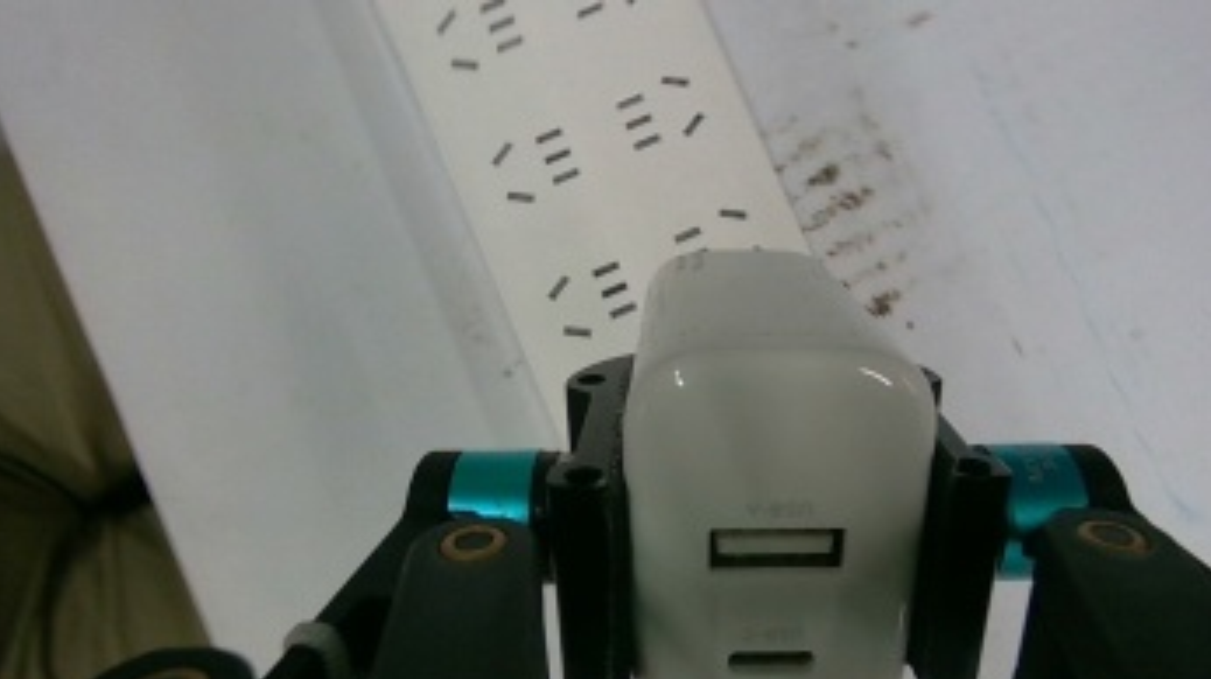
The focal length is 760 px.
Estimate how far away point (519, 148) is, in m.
0.216
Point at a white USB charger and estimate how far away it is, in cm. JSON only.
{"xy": [775, 526], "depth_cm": 8.2}
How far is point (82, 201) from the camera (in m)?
0.243
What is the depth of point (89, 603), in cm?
36.5
